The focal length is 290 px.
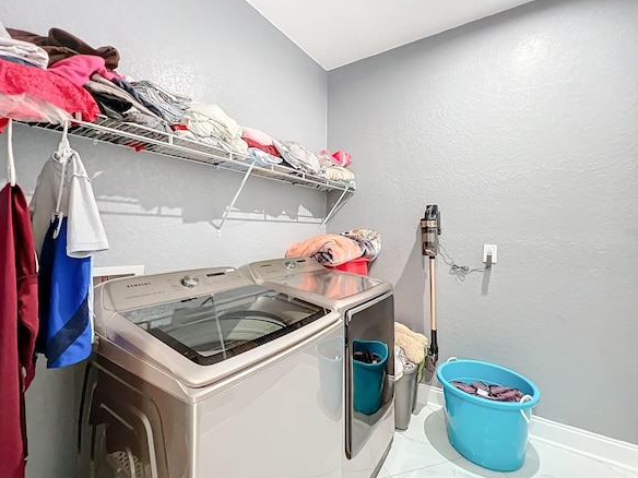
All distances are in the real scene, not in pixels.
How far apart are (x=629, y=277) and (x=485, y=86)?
146cm

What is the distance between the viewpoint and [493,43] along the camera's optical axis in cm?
199

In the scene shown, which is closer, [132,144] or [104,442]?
[104,442]

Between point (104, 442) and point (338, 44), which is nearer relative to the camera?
point (104, 442)

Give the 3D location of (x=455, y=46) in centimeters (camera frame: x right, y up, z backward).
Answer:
(100, 142, -211)

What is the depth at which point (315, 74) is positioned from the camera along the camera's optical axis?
2556mm

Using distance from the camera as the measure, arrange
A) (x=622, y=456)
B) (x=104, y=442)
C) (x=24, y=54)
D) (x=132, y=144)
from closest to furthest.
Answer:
(x=24, y=54)
(x=104, y=442)
(x=132, y=144)
(x=622, y=456)

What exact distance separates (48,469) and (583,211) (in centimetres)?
287

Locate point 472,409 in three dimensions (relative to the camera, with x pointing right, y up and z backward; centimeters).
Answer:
(86, -95, -165)

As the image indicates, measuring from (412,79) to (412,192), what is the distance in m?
0.91

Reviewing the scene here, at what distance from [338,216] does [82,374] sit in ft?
6.63

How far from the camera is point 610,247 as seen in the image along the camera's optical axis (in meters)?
1.69

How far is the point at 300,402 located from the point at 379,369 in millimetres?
723

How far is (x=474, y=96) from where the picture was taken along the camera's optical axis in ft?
6.71

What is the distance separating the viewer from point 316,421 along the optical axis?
1062mm

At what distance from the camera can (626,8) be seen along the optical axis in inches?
64.6

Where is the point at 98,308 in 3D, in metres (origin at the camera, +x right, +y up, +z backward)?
(-0.77, -0.24, -1.01)

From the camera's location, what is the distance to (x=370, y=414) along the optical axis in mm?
1506

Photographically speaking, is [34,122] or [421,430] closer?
[34,122]

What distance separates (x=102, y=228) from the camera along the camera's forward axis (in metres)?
0.81

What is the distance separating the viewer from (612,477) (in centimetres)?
160

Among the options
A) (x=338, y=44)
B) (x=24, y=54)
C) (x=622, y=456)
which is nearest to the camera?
(x=24, y=54)

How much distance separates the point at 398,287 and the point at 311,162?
4.02 feet
